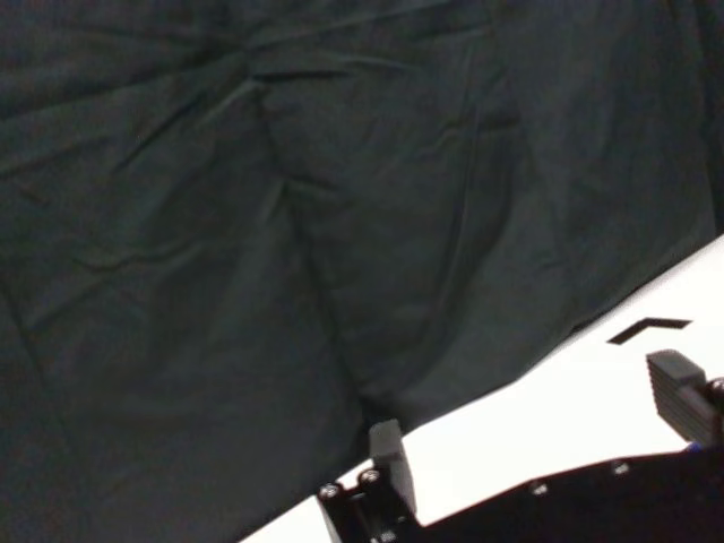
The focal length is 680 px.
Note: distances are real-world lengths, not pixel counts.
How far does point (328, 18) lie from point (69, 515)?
0.310 metres

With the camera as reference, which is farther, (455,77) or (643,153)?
(643,153)

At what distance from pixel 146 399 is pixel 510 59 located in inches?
12.86

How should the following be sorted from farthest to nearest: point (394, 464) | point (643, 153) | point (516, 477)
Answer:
point (643, 153), point (516, 477), point (394, 464)

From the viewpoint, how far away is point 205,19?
0.377m

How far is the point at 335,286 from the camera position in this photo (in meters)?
0.445

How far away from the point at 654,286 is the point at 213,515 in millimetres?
395

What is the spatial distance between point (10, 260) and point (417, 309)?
248mm

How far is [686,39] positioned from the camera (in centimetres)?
55.5

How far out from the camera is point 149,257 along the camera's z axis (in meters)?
0.360

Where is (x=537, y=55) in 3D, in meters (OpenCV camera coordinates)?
(0.119, -0.162, 0.485)

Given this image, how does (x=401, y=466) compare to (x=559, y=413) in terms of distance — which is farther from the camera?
(x=559, y=413)

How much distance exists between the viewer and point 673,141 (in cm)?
55.7

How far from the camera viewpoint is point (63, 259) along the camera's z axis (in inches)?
13.09

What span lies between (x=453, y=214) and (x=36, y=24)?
0.869ft

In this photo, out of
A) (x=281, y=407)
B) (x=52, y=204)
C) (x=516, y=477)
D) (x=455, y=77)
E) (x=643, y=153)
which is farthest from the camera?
(x=643, y=153)

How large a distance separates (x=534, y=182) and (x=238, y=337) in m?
0.240

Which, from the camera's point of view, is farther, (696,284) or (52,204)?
(696,284)

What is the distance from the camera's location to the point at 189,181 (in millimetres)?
373

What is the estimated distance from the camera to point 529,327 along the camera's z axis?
49.7 cm

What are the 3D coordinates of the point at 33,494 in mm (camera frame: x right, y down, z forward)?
(-166, 104, 339)

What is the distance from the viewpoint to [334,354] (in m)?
0.451

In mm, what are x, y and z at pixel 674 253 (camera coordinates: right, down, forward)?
(262, -26, 589)
